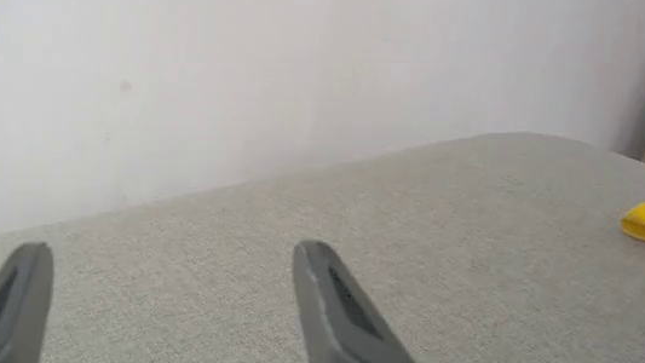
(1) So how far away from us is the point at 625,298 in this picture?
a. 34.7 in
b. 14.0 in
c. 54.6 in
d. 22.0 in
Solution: b
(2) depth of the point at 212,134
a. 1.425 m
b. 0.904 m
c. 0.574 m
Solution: c
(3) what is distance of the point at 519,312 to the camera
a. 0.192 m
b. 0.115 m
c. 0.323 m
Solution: c
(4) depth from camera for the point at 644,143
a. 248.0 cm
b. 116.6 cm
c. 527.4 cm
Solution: b
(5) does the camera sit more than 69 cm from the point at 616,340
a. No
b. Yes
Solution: a
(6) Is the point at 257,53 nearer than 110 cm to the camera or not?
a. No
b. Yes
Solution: b
